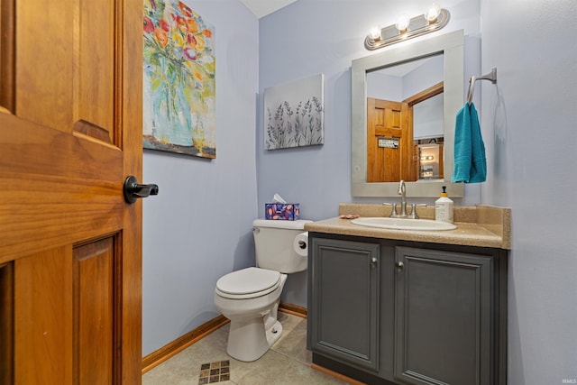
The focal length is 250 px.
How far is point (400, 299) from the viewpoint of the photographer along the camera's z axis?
3.78 feet

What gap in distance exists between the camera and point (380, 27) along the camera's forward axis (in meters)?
1.71

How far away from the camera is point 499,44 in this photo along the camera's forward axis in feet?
3.50

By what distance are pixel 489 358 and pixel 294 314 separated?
51.3 inches

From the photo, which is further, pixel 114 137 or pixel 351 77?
pixel 351 77

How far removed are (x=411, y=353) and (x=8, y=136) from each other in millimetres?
1452

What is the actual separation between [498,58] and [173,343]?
2.25 meters

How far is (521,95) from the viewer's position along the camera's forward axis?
82 cm

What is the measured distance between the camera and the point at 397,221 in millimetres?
1512

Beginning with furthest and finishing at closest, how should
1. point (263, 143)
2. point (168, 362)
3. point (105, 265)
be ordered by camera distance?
point (263, 143) > point (168, 362) > point (105, 265)

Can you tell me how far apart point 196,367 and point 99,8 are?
64.8 inches

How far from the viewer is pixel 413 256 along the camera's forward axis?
112 centimetres

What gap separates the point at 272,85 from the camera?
7.18 ft

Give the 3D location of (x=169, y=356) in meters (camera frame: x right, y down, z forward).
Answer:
(-0.71, 0.98, 1.51)

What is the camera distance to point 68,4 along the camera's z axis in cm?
40

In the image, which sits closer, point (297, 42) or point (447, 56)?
point (447, 56)

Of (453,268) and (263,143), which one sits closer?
(453,268)

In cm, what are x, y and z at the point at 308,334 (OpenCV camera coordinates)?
(11, 78, 139)

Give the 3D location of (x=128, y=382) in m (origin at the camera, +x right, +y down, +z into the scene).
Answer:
(-0.37, 0.44, 0.59)

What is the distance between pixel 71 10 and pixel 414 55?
174 cm

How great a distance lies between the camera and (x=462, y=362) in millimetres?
1032

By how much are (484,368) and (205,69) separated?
2.16 metres

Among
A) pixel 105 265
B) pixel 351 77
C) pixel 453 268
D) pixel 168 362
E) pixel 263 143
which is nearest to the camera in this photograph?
pixel 105 265
